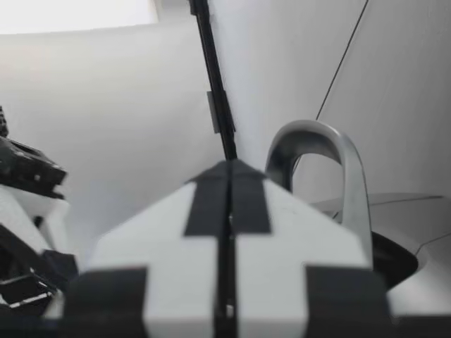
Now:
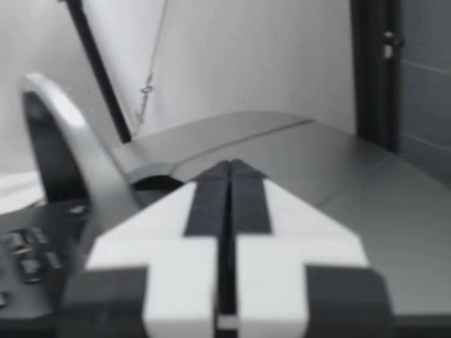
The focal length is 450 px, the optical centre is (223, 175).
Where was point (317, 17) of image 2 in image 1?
[434, 124]
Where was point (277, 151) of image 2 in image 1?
[406, 208]
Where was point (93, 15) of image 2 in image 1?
[238, 145]
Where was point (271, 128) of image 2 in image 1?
[399, 198]
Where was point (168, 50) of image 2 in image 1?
[301, 166]
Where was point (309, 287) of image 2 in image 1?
on the gripper
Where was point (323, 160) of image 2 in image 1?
[445, 212]
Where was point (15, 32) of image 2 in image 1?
[173, 157]
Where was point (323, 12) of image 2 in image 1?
[439, 120]
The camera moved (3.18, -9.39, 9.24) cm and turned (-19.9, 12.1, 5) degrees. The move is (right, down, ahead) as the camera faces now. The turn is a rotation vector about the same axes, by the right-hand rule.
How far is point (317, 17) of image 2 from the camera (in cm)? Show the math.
Match in image 1: (434, 124)
Lens distortion: small
Without the rotation = (434, 124) rotated by (19.9, -12.1, -5) degrees = (330, -53)
Disparity in y = -53 - 17 = -70 px
Pixels from centre = -53 - 175 = -228 px
Depth = (focal length · move down - pixels from centre · move ahead) / disparity = (450 · (-9.39) - (-228) · 9.24) / (-70) = (-4225.5 - (-2106.72)) / (-70) = -2118.78 / (-70) = 30.3 cm
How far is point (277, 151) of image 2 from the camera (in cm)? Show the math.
Match in image 1: (406, 208)
Lens distortion: small
Without the rotation = (406, 208) rotated by (19.9, -12.1, -5) degrees = (302, 39)
Disparity in y = 39 - 151 = -112 px
Pixels from centre = 39 - 175 = -136 px
Depth = (focal length · move down - pixels from centre · move ahead) / disparity = (450 · (-9.39) - (-136) · 9.24) / (-112) = (-4225.5 - (-1256.64)) / (-112) = -2968.86 / (-112) = 26.5 cm
